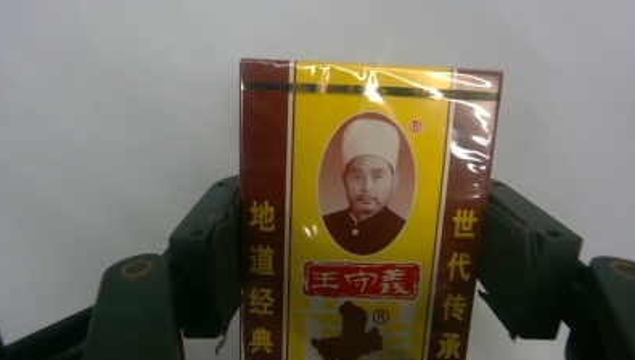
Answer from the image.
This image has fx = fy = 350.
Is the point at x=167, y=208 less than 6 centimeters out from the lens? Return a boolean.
false

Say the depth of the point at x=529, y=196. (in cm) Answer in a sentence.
From the lens, the point at x=529, y=196 is about 13.0 centimeters away.

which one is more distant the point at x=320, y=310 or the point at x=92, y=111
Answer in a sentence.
In terms of distance to the camera, between the point at x=320, y=310 and the point at x=92, y=111 the larger belongs to the point at x=92, y=111.

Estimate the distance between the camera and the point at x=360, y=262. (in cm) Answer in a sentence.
Relative to the camera, the point at x=360, y=262 sits at a depth of 8.0 centimeters.

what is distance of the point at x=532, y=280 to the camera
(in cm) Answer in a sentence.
The distance from the camera to the point at x=532, y=280 is 6.5 centimeters.

